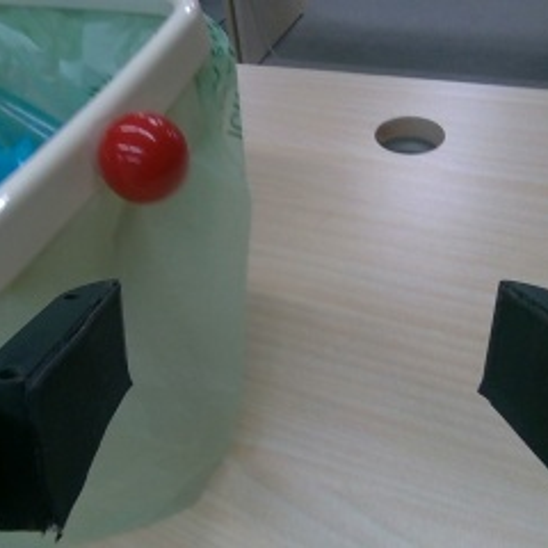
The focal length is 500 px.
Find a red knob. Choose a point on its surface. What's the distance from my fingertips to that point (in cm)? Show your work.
Where the fingertips would meet: pixel (298, 303), depth: about 11.2 cm
Red knob: pixel (142, 158), depth: about 13.1 cm
Ahead = object depth - fingertip depth = 13.1 - 11.2 = 1.9 cm
Right of the fingertips: about -4.0 cm
Down from the fingertips: about -3.7 cm
Straight-line distance = sqrt(ahead^2 + right^2 + down^2) = sqrt(1.9^2 + (-4.0)^2 + (-3.7)^2) = 5.8 cm
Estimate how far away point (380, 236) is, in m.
0.299
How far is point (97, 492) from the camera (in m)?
0.213
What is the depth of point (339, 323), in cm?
26.1
